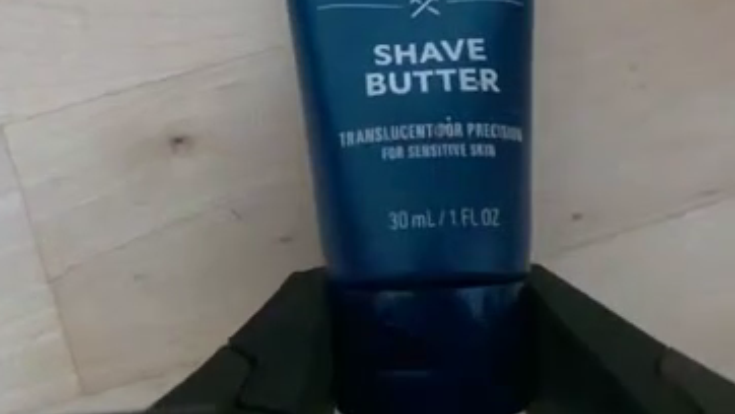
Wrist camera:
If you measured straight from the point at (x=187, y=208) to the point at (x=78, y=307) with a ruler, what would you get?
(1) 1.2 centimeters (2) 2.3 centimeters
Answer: 2
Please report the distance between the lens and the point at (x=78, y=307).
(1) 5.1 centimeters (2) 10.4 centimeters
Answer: 2
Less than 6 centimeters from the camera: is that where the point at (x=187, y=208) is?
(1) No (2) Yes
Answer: 1
